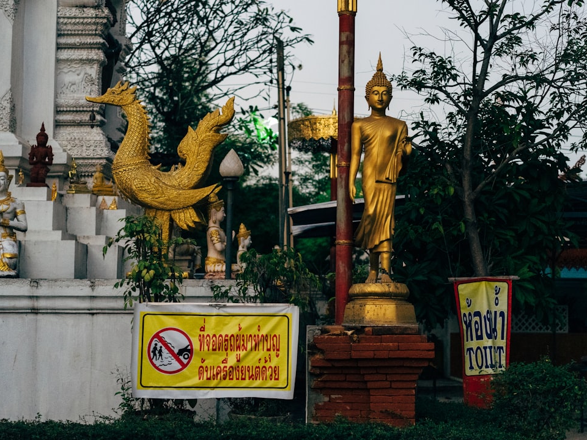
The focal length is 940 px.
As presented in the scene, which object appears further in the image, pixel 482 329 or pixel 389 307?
pixel 482 329

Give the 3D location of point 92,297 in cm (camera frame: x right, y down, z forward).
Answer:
(-227, 88, 1063)

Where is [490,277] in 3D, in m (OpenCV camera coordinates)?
(2.21, 0.64, 10.56)

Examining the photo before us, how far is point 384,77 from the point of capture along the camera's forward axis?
9.07 m

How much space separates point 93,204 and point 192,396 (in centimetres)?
579

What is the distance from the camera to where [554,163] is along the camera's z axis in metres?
11.9

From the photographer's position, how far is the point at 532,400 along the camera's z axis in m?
8.61

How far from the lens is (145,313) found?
838cm

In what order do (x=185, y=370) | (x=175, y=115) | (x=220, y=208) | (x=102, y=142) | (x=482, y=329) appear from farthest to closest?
(x=175, y=115) > (x=102, y=142) > (x=220, y=208) > (x=482, y=329) > (x=185, y=370)

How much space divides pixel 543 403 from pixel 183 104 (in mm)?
15650

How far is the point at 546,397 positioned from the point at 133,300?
4.49 metres

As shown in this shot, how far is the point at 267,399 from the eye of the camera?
30.2ft

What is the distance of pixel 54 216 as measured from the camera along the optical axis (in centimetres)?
1227

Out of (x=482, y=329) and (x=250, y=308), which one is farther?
(x=482, y=329)

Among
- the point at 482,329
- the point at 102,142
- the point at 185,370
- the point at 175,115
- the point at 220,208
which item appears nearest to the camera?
the point at 185,370

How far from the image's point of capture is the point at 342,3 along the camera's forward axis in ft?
30.1

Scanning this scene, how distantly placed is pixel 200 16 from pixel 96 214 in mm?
11246

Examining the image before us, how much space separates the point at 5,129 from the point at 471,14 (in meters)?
7.79

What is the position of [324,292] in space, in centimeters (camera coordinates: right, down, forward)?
(60, 137, 1780)

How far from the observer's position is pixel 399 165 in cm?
896

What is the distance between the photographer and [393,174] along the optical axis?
8911mm

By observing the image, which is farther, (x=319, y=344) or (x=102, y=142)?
(x=102, y=142)

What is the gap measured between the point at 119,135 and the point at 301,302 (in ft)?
36.0
